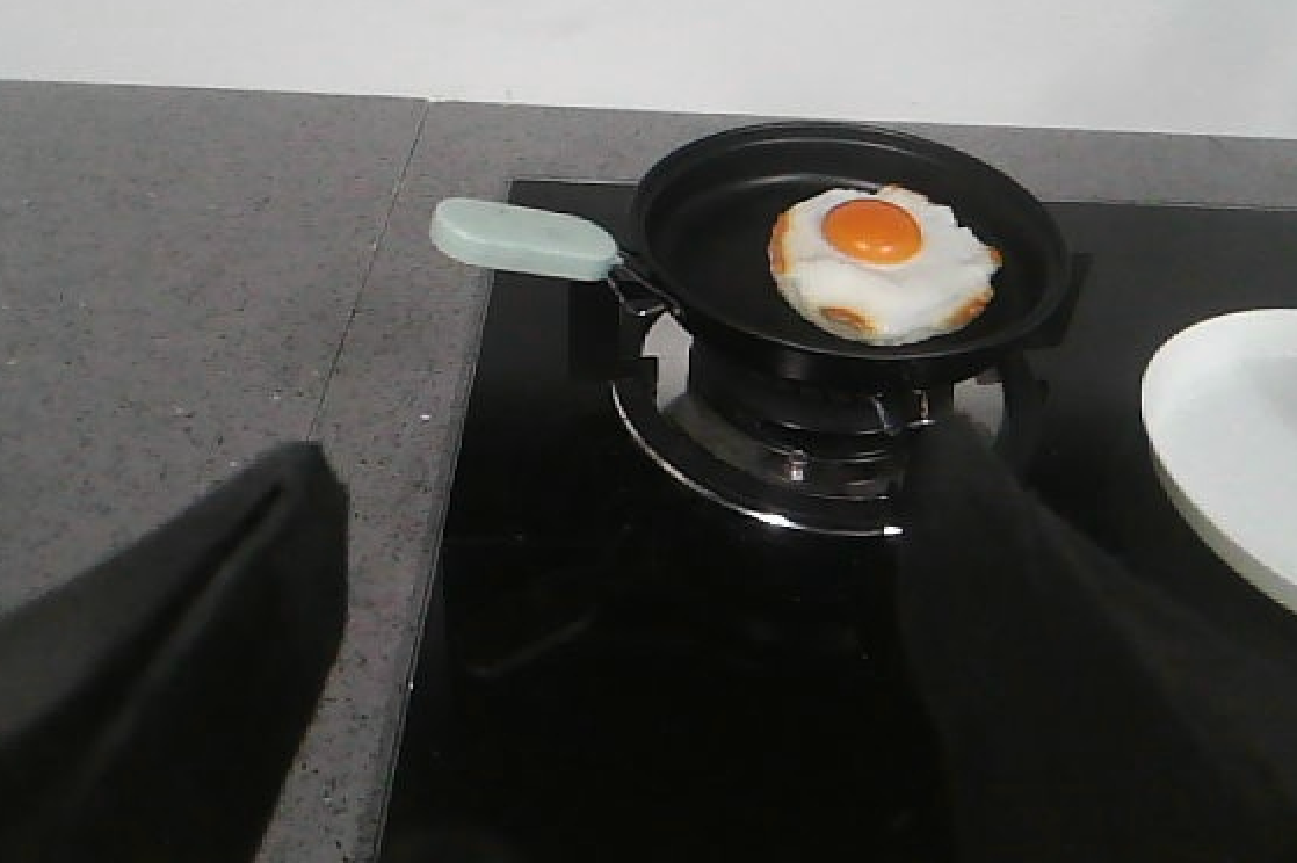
Does the egg at (x=880, y=267) appear somewhere other than left of the photo's centre?

Yes.

Taking error as where the robot ended minus where it should be, in image x increasing rightward: if it should be at the pale green handle at (x=483, y=233) but ended at the egg at (x=880, y=267), is the error positive or negative?

Positive.

